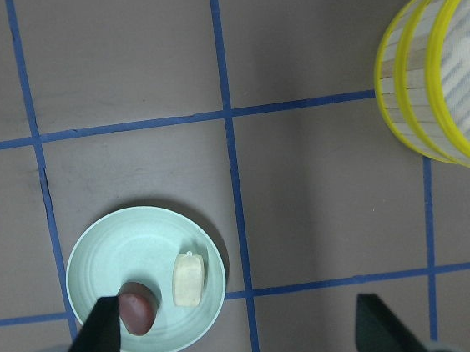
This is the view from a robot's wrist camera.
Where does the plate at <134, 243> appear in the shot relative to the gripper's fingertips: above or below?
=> above
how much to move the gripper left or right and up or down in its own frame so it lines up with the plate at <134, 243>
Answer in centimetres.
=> left by 10.4 cm; down by 7.9 cm
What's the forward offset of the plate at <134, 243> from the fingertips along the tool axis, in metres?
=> 0.332 m
